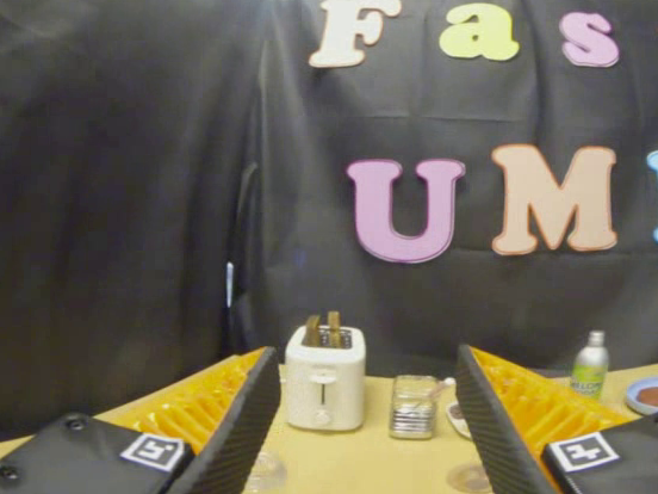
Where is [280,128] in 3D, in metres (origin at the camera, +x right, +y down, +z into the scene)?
(-0.143, -0.377, 1.049)

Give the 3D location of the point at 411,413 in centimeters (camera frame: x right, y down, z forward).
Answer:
(12.5, 32.1, 58.7)

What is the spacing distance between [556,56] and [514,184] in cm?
50.8

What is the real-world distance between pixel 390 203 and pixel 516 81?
0.550 m

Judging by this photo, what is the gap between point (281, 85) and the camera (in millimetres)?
1046

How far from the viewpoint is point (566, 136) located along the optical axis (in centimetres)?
88.0

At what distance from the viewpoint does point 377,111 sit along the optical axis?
1014 millimetres

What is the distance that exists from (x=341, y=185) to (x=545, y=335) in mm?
709

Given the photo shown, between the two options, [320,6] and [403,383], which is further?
[320,6]

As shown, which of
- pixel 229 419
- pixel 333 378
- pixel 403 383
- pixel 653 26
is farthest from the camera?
pixel 653 26

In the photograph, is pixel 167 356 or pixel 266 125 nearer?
pixel 167 356

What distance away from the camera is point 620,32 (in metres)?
0.835

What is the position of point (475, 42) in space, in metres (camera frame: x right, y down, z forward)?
(0.426, -0.701, 0.963)

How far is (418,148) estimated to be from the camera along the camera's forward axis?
3.213ft

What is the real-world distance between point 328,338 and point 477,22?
1120 mm

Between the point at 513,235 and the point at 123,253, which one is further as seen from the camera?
the point at 513,235

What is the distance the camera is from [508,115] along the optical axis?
923 mm

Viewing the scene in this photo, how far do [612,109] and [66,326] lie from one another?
140.6cm

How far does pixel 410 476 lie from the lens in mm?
458

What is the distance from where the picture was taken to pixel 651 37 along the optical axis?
2.625 feet

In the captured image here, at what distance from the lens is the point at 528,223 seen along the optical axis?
89.6 cm

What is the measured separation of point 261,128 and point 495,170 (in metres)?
0.655

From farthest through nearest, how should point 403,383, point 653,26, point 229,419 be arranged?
point 653,26, point 403,383, point 229,419
